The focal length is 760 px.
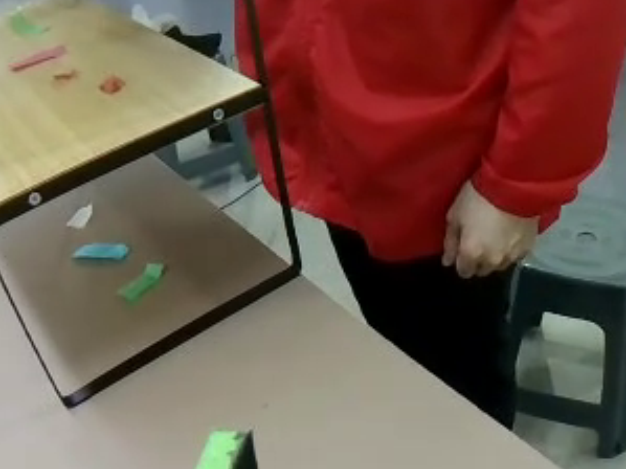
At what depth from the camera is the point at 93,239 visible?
0.672 meters

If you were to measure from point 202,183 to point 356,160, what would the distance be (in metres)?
1.807

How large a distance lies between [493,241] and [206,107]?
0.291 m

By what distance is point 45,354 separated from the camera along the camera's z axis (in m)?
0.553

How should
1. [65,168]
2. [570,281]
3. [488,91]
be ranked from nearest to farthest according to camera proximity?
[65,168]
[488,91]
[570,281]

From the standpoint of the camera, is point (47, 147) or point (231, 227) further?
point (231, 227)

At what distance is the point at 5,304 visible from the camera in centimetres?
60.9

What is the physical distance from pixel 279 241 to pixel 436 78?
5.094 feet

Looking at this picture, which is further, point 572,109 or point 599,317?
point 599,317

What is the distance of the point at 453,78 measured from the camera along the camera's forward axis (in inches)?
24.06

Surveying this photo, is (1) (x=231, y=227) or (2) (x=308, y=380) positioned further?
(1) (x=231, y=227)

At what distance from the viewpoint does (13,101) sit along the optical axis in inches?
21.18

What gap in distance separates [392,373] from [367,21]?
0.941ft

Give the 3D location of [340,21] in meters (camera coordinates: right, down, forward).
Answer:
(0.021, -0.183, 0.634)

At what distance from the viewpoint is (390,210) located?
27.65 inches

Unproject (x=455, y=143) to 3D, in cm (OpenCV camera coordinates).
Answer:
(12.3, -8.0, 64.5)

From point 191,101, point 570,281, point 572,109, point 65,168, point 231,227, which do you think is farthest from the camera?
point 570,281

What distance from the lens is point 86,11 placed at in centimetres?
69.8

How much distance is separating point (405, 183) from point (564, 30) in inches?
8.35

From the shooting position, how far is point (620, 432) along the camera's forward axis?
4.326ft

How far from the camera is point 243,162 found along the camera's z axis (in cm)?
244.6

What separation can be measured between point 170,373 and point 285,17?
13.75 inches

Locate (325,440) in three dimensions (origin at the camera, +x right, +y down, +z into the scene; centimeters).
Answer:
(0.6, 12.8, 45.7)
